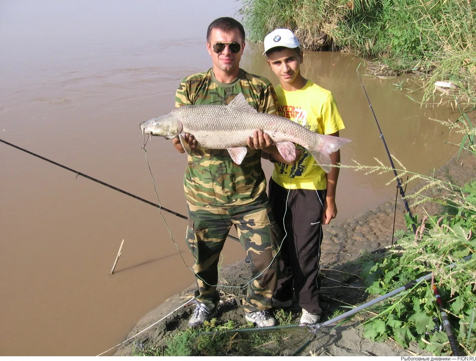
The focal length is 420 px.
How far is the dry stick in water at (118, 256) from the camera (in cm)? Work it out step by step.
Edges: (124, 240), (111, 274)
Real size ~ 36.7 cm
Size in pixels = sqrt((124 - 111)**2 + (274 - 240)**2) = 36 px
Depth = focal length * real size / size in pixels = 420 * 36.7 / 36 = 428.2 cm
